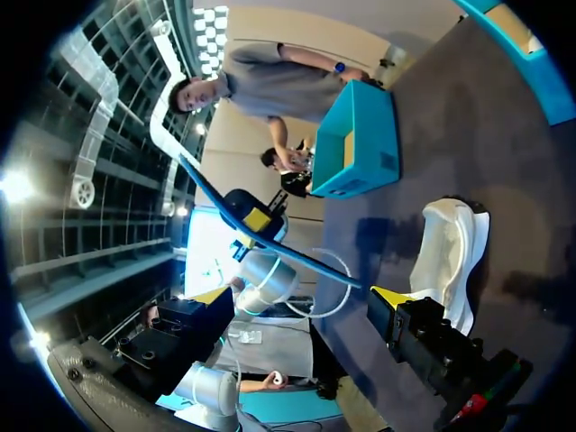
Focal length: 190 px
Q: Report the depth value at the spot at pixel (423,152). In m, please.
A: 0.334m
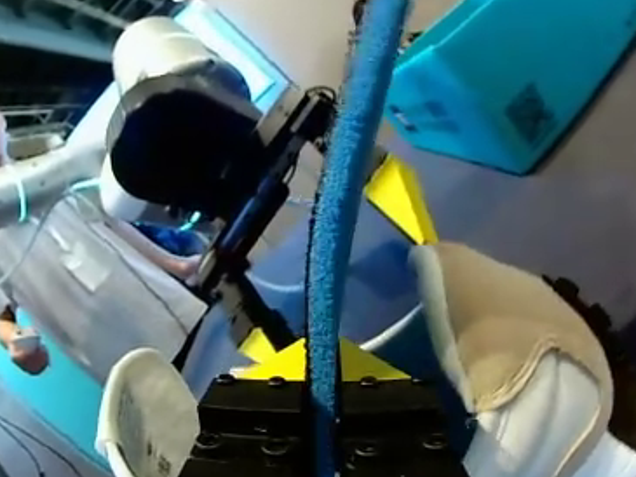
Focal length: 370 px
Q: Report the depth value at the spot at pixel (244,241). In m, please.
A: 0.220m
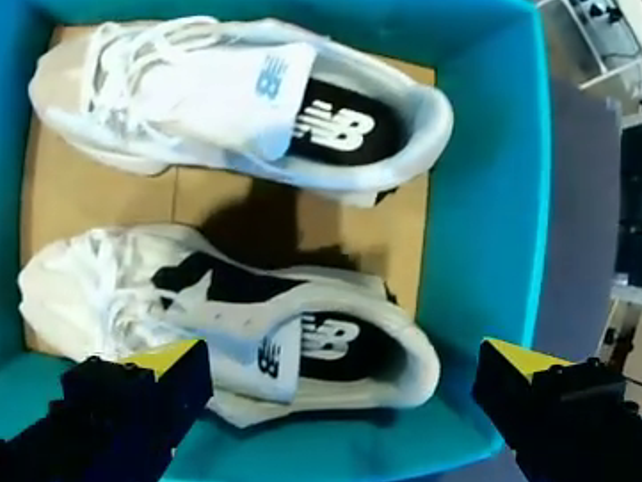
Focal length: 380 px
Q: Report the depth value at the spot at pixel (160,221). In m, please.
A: 0.270m
